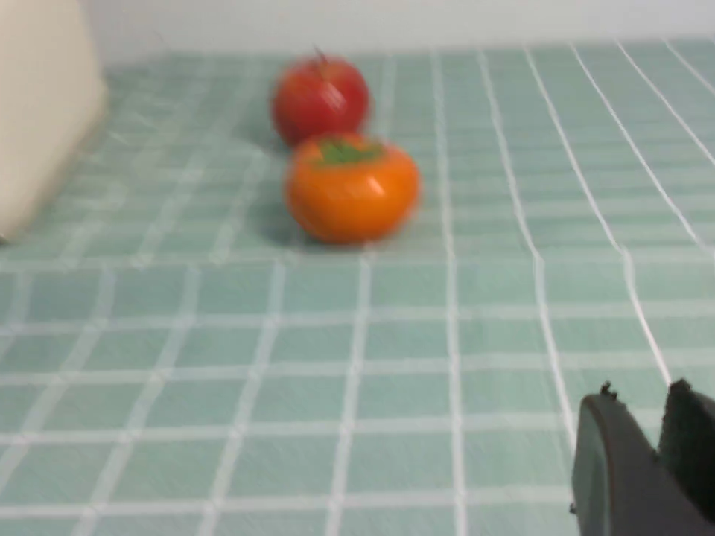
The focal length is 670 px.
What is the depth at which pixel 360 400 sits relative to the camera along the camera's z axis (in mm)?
300

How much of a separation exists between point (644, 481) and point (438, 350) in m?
0.236

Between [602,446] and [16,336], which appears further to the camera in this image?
[16,336]

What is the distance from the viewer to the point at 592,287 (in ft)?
1.170

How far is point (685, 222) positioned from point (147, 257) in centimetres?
31.9

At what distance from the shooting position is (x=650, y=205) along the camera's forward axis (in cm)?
42.0

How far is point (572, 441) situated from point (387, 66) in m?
0.441

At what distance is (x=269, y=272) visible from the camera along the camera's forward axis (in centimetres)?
37.9

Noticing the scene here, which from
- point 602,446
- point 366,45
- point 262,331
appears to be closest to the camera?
point 602,446

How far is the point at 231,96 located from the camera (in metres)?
0.588

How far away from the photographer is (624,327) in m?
0.331

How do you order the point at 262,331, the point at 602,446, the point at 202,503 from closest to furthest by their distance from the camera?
the point at 602,446, the point at 202,503, the point at 262,331

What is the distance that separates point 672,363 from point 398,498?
14.6 cm

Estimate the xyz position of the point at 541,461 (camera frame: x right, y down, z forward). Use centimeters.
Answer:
(7.5, 7.9, 27.4)

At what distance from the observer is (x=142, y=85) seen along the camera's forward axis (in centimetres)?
61.0

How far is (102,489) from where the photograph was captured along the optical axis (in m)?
0.268

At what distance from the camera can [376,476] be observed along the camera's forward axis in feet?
0.880

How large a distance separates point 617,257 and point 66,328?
0.975ft

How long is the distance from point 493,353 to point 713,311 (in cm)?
11.5

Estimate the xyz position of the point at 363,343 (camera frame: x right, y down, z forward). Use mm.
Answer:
(3, 37, 330)

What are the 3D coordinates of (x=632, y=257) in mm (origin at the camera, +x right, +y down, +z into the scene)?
(154, -6, 377)

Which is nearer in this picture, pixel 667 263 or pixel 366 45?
pixel 667 263

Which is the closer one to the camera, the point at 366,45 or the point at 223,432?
the point at 223,432
